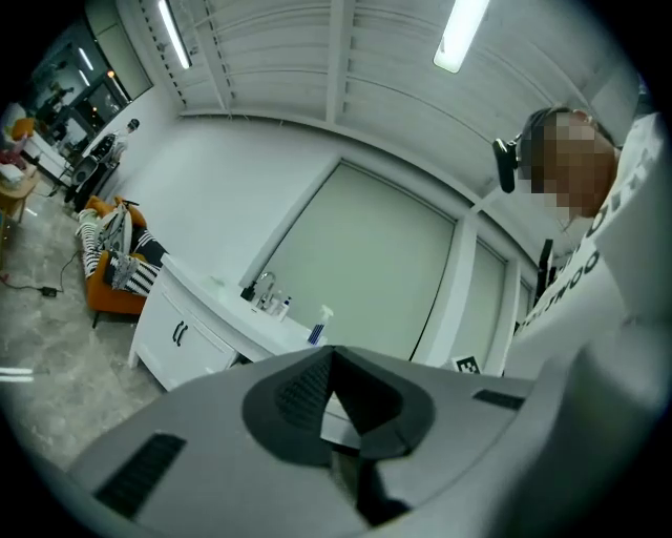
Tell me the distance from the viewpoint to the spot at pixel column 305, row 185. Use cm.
135.9 cm or so.
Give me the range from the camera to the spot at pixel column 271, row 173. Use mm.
Around 1391 mm.
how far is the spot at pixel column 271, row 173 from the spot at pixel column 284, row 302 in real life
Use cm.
126.1 cm or so.
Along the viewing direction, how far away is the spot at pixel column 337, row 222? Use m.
Somewhere near 1.467 m.
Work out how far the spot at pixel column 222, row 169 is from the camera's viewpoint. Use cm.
Its depth is about 140.5 cm.
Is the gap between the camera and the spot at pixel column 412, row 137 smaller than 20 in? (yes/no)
No.
